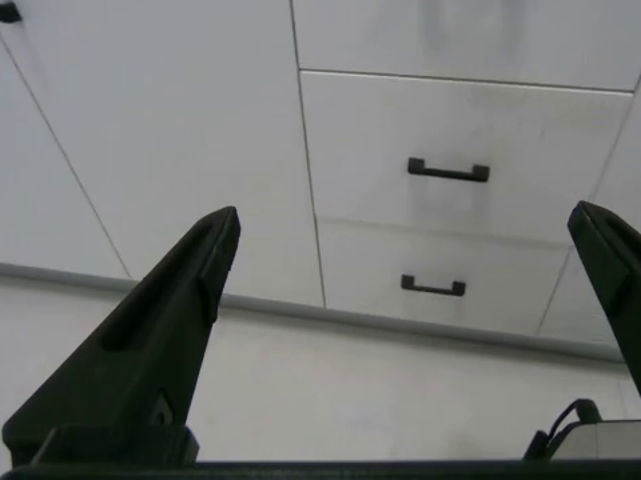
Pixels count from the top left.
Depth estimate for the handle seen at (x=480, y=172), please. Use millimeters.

534 mm

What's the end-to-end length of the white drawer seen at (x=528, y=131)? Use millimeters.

357 mm

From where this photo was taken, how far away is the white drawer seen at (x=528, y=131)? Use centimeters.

50.4 cm

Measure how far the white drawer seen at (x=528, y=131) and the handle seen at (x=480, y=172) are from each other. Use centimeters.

7.1 cm

